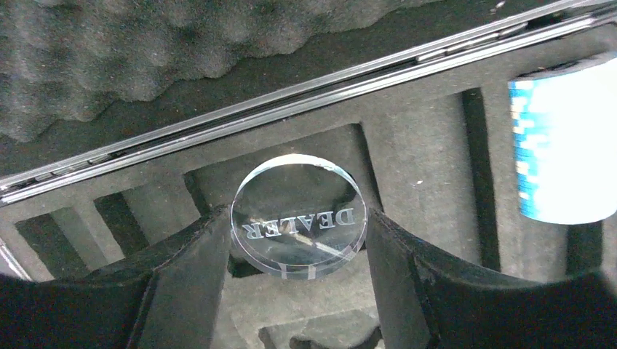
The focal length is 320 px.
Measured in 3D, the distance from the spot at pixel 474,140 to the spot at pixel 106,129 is 17.6 cm.
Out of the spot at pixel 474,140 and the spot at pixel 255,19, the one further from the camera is the spot at pixel 474,140.
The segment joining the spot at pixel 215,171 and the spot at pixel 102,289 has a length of 11.6 cm.
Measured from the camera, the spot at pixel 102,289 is 5.2 cm away.
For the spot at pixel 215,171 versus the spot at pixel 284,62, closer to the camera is the spot at pixel 284,62.
